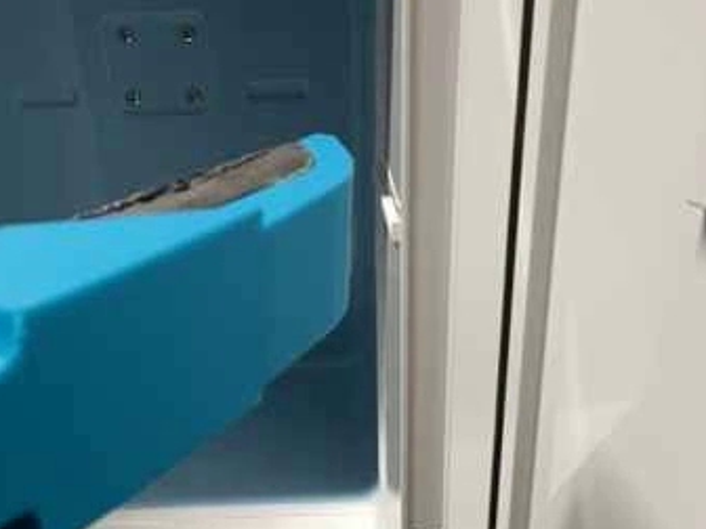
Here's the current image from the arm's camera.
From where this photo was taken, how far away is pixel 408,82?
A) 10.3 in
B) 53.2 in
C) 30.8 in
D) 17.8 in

A

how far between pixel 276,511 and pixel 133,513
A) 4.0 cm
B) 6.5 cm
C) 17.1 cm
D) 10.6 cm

B

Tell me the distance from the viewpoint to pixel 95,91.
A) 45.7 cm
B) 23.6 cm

A

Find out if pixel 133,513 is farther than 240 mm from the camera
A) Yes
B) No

A

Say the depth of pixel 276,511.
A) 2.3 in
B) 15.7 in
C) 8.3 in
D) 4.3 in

B

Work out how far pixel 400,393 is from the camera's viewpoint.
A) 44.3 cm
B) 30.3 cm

B

